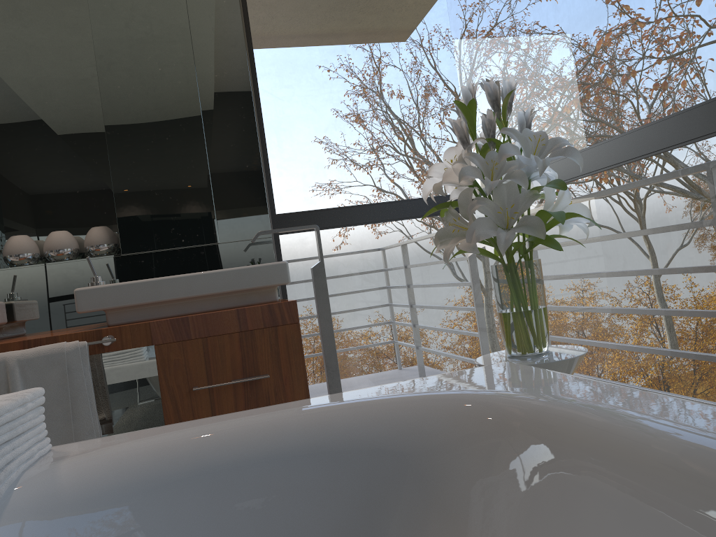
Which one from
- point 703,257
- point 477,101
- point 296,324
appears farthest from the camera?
point 477,101

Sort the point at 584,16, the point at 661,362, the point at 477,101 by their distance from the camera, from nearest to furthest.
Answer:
1. the point at 584,16
2. the point at 477,101
3. the point at 661,362

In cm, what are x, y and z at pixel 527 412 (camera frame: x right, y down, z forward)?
(30, 26, 108)

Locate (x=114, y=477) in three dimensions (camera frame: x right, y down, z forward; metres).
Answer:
(-0.44, 0.39, 1.12)

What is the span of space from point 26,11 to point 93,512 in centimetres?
247

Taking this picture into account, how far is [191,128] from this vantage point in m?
2.63

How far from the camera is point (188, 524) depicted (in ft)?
3.71

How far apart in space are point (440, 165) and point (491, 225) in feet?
0.83

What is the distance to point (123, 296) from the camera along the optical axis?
7.12ft

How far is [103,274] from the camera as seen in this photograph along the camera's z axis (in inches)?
99.9

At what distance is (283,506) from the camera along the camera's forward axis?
118cm

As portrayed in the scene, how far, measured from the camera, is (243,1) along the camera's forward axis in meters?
2.75

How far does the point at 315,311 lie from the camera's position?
5136mm

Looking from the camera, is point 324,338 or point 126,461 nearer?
point 126,461

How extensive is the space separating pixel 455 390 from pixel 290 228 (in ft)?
4.35

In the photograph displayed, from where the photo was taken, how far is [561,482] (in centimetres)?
95

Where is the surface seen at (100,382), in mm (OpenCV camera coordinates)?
(-885, 414, 2129)

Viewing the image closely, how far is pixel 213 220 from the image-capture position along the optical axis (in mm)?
2635

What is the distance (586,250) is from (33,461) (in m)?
3.71

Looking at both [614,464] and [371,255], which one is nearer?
[614,464]

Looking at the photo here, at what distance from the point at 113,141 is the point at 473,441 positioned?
2.05 m

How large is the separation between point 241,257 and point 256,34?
646cm

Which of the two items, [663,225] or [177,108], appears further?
[663,225]
